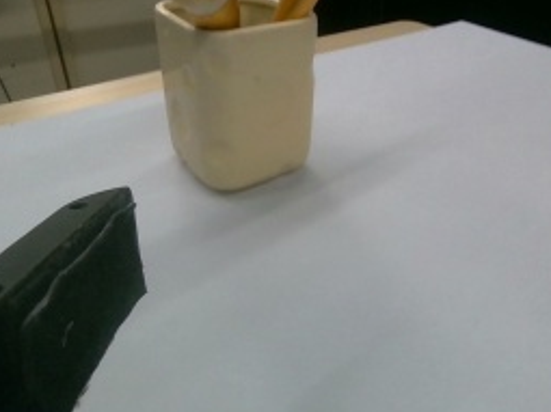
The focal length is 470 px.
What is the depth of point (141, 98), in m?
0.428
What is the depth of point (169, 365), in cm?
20.3
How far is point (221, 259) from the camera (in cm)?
25.9
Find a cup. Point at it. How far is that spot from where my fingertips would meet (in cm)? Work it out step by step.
Where the fingertips would meet: at (347, 205), depth ≈ 11.4 cm
Cup: at (238, 72), depth ≈ 26.1 cm
Forward = object depth - fingertip depth = 26.1 - 11.4 = 14.7 cm
Right of the fingertips ≈ -4.8 cm
Down from the fingertips ≈ -6.5 cm
Distance = sqrt(forward^2 + right^2 + down^2) = sqrt(14.7^2 + (-4.8)^2 + (-6.5)^2) = 16.8 cm
